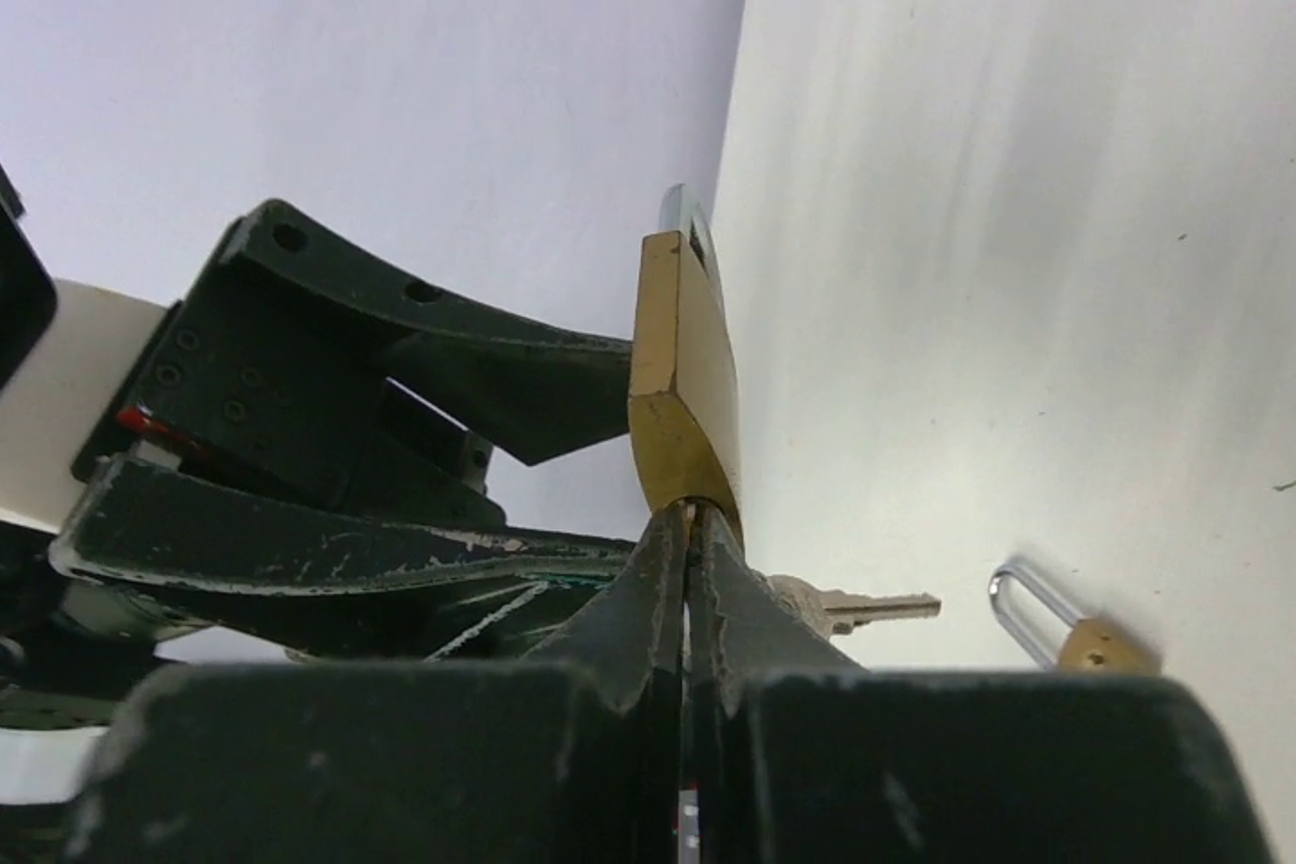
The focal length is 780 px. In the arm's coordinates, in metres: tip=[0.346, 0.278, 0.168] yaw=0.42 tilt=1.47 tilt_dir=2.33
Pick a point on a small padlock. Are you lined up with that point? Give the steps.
Small padlock: pixel (1100, 648)
Spot straight below the gripper: (1291, 561)
Gap right in the picture ≈ -0.060 m
Gap up in the picture ≈ -0.018 m
Picture right, in the arm's axes = (cos(yaw), sin(yaw)) = (cos(0.42), sin(0.42)) = (0.913, 0.408)
Picture up, in the arm's axes = (-sin(yaw), cos(yaw)) = (-0.408, 0.913)
Move = gap right * picture right + gap up * picture up = -0.060 * (0.913, 0.408) + (-0.018) * (-0.408, 0.913) = (-0.047, -0.041) m
New position = tip + move = (0.346, 0.278) + (-0.047, -0.041) = (0.299, 0.237) m
Length of the move = sqrt((-0.047)^2 + (-0.041)^2) = 0.062 m
Lined up (within 0.02 m)? 0.062 >= 0.02, so no
